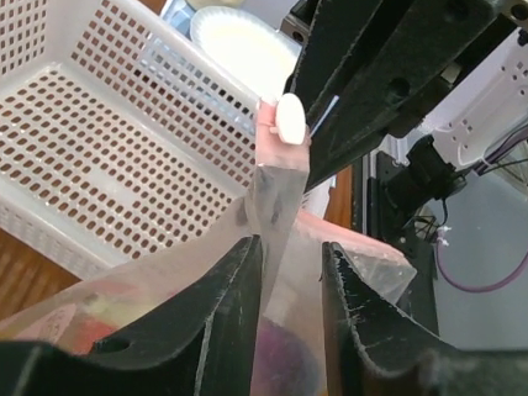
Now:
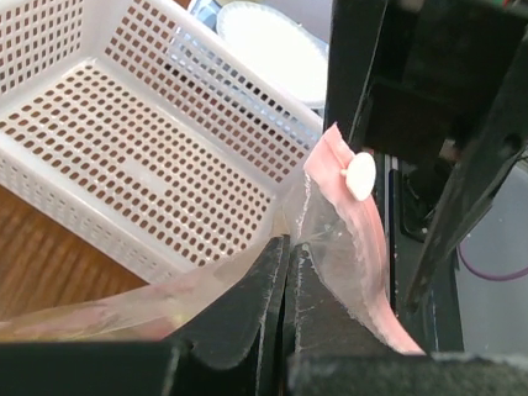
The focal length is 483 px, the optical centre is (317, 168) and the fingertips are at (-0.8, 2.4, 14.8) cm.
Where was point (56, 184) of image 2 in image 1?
[10, 198]
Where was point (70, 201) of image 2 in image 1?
[27, 216]
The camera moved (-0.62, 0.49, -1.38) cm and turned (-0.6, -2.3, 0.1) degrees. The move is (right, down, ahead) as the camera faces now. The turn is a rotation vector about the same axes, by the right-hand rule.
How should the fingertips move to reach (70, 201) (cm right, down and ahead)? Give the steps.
Same point in image 1: (27, 216)
Lens distortion: too large to triangulate
Depth ≈ 32.5 cm
Right of the camera ≈ -16.8 cm
Down from the camera ≈ 2.3 cm
From the fingertips = (right, down, depth) - fingertips = (-16.8, 2.3, 32.5) - (-0.8, 2.4, 14.8) = (-16.0, -0.1, 17.7) cm
Between the fingers? no
